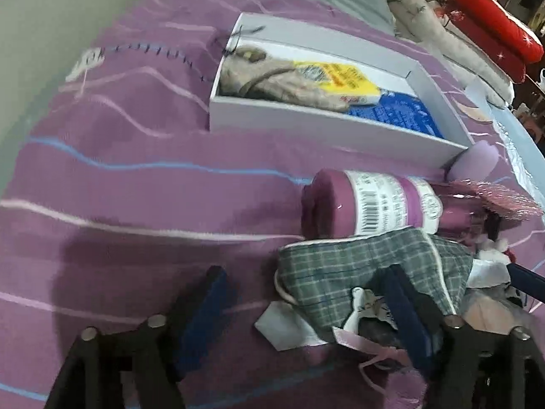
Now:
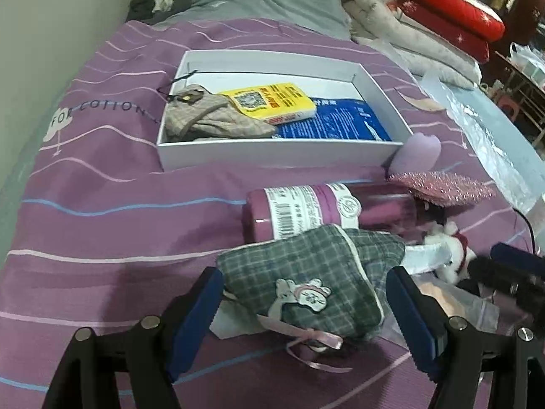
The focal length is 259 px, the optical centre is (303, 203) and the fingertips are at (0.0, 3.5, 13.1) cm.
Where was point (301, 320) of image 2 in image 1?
[379, 338]
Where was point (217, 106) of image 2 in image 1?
[283, 69]
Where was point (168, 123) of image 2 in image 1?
[226, 76]
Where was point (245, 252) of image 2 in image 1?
[317, 251]
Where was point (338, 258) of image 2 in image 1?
[423, 269]
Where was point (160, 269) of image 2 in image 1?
[204, 250]
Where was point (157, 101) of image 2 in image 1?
[205, 58]
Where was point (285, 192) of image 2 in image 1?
[369, 178]
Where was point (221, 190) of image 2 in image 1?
[282, 163]
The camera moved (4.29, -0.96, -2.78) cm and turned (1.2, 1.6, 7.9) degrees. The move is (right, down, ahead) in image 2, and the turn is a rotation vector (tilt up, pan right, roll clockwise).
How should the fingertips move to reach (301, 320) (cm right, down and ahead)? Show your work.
Match in image 1: (379, 338)
Lens distortion: too large to triangulate
Depth ≈ 12.0 cm
Right of the camera ≈ -0.1 cm
Down from the camera ≈ 5.8 cm
Offset = (right, down, depth) - fingertips = (-0.1, 5.8, 12.0) - (0.0, 3.5, 13.1) = (-0.1, 2.3, -1.1) cm
Between the fingers? no
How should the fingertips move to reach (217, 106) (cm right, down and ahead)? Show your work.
Match in image 1: (283, 69)
Lens distortion: too large to triangulate
Depth ≈ 20.9 cm
Right of the camera ≈ -7.6 cm
Down from the camera ≈ -8.7 cm
Offset = (right, down, depth) - fingertips = (-7.6, -8.7, 20.9) - (0.0, 3.5, 13.1) = (-7.6, -12.2, 7.8) cm
Between the fingers? no
